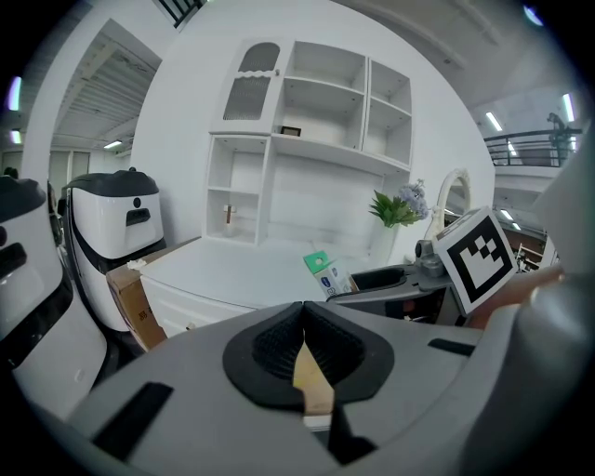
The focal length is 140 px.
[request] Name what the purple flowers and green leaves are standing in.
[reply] A white vase
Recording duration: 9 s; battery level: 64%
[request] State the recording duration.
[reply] The recording duration is 9 s.
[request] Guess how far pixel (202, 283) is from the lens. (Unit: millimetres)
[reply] 330 mm
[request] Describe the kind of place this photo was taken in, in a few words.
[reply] A large indoor room with white walls
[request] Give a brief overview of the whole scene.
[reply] A fisheye view shows a white desk with a hutch of shelves against a white wall, with a vase of flowers and a green and white package on the desk. Grey and black gripper parts fill the foreground, and a black and white square marker is on the right. Two white and black machines stand on the left.
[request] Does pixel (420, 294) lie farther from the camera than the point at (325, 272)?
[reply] no
